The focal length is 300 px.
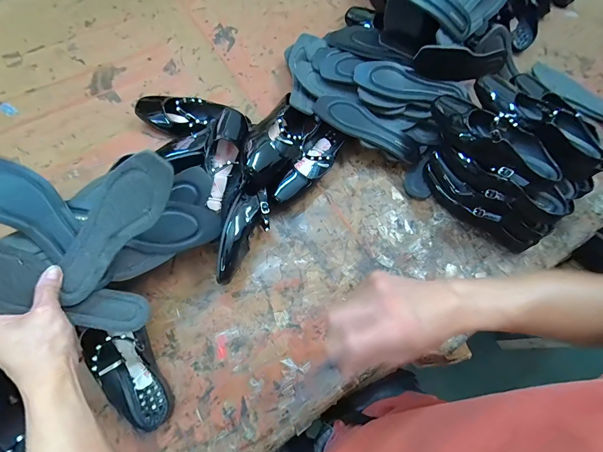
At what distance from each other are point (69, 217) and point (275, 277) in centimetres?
30.5

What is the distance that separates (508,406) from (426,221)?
0.333 metres

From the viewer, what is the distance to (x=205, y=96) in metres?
0.666

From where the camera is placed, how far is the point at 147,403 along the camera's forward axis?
431 millimetres

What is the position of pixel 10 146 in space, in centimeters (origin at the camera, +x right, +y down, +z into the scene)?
(-57.5, -15.8, 59.3)

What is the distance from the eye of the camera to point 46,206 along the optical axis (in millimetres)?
394

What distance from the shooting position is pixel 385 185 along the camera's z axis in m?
0.582

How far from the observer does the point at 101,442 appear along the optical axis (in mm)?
289

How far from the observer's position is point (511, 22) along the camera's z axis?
72.2 centimetres

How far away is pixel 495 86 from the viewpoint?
0.523 m

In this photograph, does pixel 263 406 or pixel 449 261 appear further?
pixel 449 261

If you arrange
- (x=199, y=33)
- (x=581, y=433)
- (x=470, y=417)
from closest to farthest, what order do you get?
(x=581, y=433), (x=470, y=417), (x=199, y=33)

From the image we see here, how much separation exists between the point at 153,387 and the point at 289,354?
0.203 m

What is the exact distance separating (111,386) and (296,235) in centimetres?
35.5

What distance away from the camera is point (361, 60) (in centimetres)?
59.9

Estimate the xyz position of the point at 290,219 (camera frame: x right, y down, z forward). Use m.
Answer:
(-0.020, -0.012, 0.555)

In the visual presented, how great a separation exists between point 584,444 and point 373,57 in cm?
63.1

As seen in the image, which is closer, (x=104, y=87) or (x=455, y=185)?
(x=455, y=185)

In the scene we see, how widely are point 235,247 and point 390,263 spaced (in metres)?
0.266

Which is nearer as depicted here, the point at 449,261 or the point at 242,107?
the point at 449,261

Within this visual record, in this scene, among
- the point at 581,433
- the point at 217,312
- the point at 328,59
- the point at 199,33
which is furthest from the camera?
the point at 199,33

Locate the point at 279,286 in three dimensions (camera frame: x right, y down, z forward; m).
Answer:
(-0.038, 0.104, 0.510)

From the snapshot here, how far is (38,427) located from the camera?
275 millimetres
